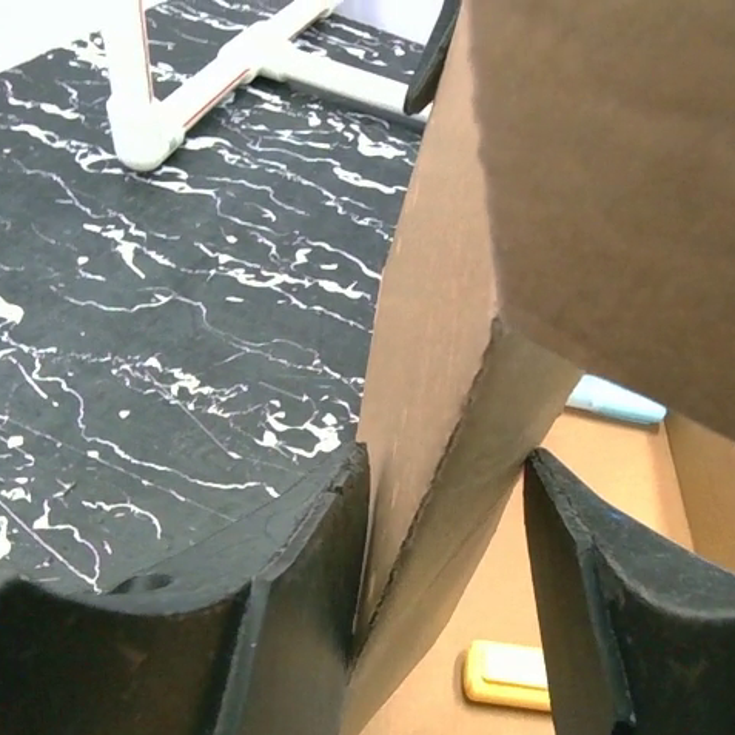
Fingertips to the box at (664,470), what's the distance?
The separation between the fingertips and the box at (664,470) measures 10.6 in.

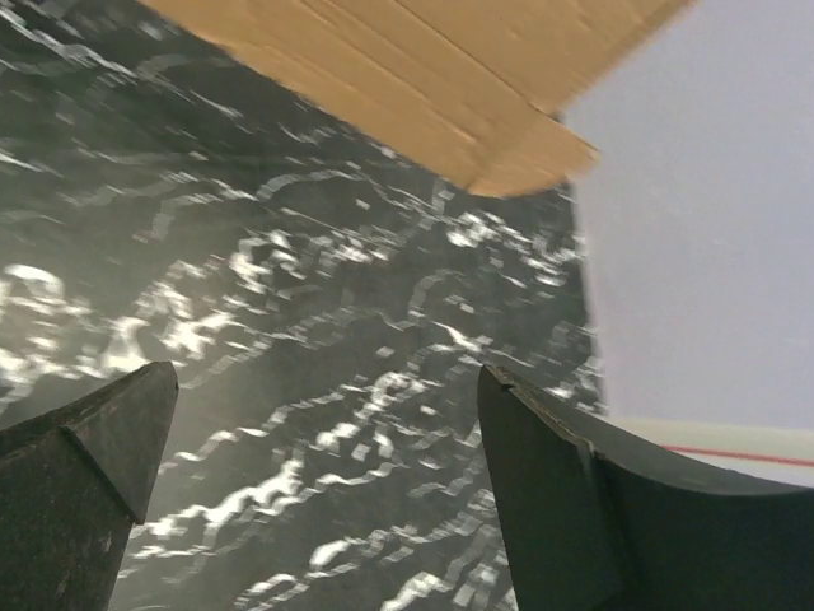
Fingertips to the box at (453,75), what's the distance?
The separation between the fingertips and the box at (453,75) measures 5.7 in.

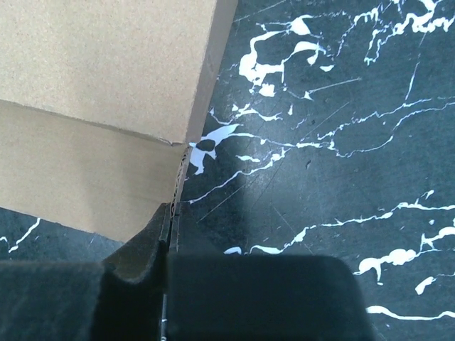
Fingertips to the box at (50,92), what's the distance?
The separation between the fingertips and the box at (50,92) measures 3.0 in.

